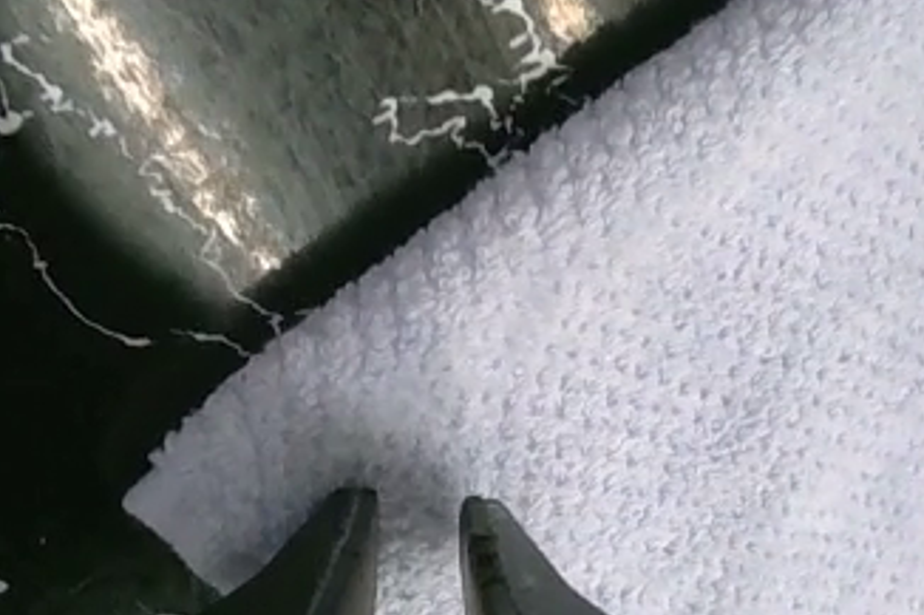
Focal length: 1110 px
> Should the jaws be shifted right to match up with the towel at (868, 350)?
A: Yes
B: No
A: Yes
> how much further forward from fingertips to the towel at (868, 350)
A: 4.3 centimeters
B: 2.5 centimeters
A: 4.3 centimeters
